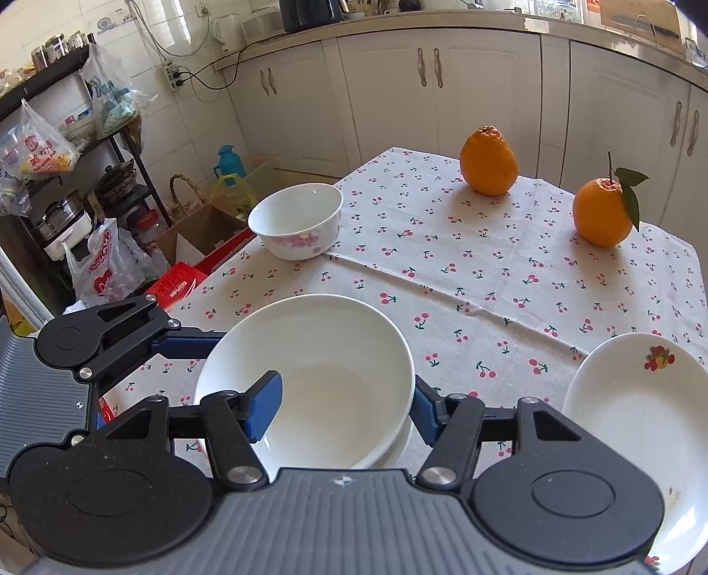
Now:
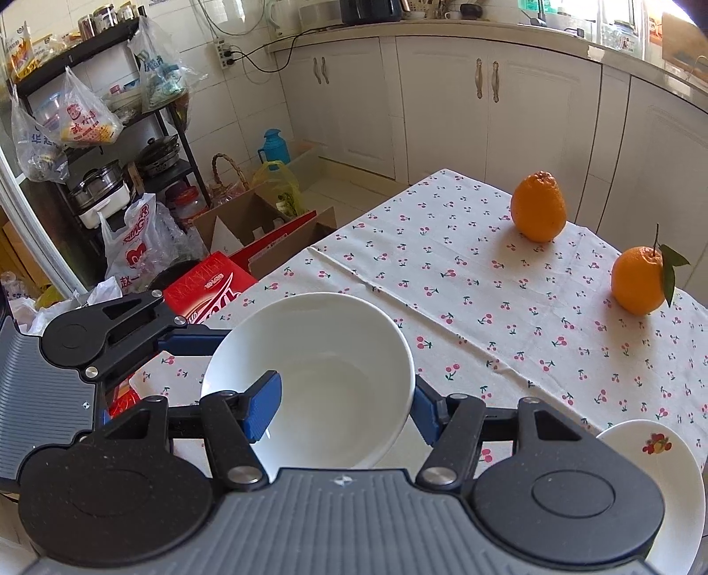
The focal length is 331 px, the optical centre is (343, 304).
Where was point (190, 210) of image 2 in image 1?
[153, 234]
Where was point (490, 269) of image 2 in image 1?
[448, 224]
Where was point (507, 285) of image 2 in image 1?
[467, 236]
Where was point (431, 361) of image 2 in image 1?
[398, 314]
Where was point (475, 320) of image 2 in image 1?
[439, 270]
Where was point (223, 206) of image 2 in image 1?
[183, 222]
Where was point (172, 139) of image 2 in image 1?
[129, 165]
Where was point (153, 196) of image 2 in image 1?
[114, 220]
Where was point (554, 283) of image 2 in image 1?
[515, 228]
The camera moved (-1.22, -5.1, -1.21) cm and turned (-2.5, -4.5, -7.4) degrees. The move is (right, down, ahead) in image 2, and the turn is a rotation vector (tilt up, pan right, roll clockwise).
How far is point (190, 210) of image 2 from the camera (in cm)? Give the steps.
In image 1: (153, 234)
Lens distortion: too large to triangulate
Depth ≈ 134.4 cm
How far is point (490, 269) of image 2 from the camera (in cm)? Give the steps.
In image 1: (448, 224)
Lens distortion: too large to triangulate
Depth ≈ 37.4 cm
